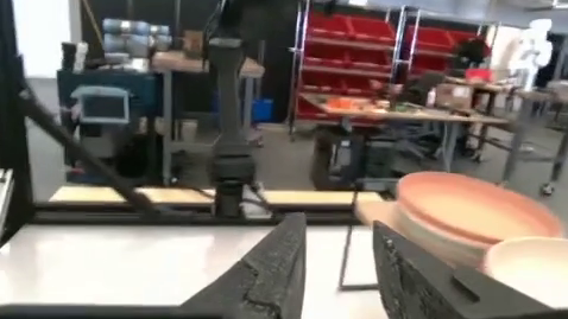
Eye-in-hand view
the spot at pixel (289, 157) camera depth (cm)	389
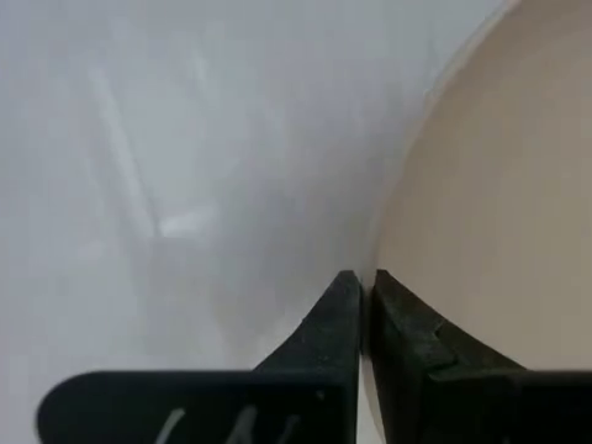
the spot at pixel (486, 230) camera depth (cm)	13
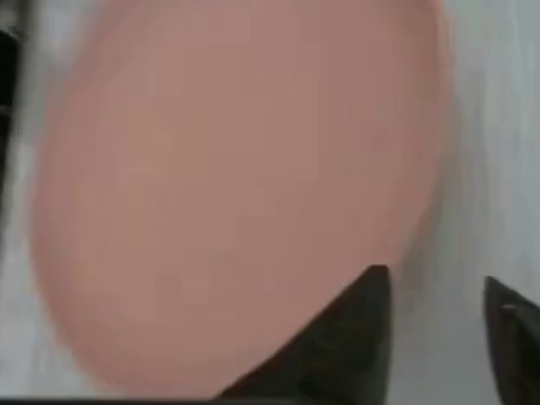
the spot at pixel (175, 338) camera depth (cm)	25
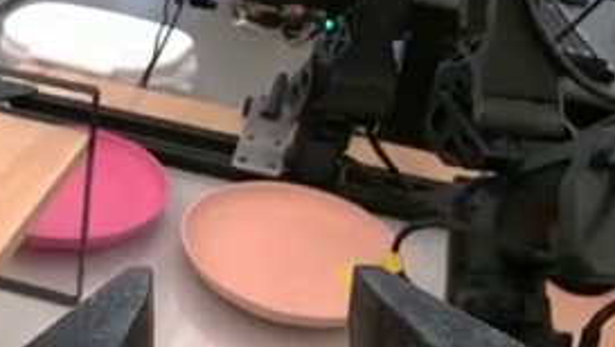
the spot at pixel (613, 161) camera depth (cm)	38
